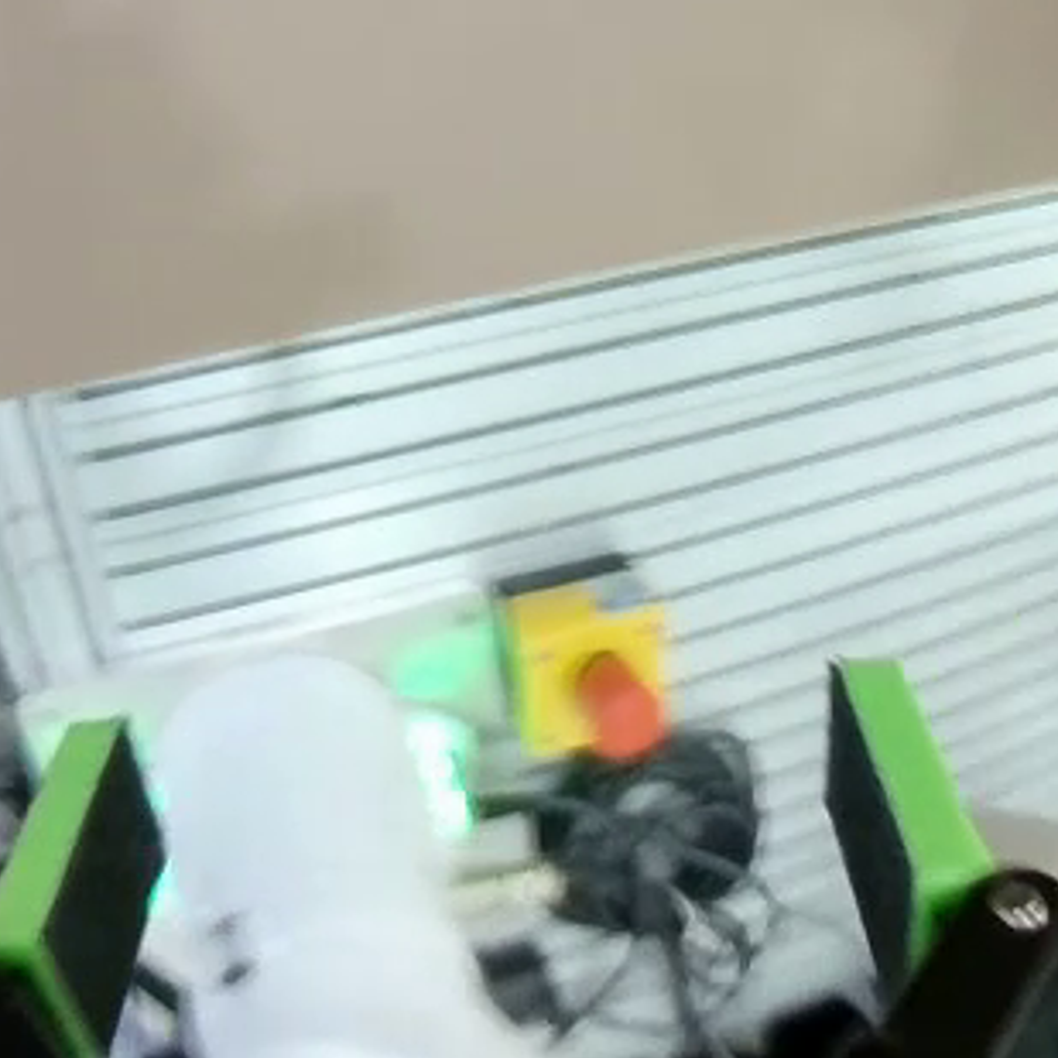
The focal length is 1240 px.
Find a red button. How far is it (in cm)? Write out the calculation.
Position in the image: (621, 710)
Opposite edges: (606, 651), (634, 754)
Apparent span = √((634 − 606)² + (754 − 651)²) = 107 px
Physical span ≈ 5.2 cm
Depth = focal length × physical span ÷ apparent span = 1240 × 5.2 ÷ 107 = 60.3 cm
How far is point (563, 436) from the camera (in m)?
0.617
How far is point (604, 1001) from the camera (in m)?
0.736
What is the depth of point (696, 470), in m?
0.644
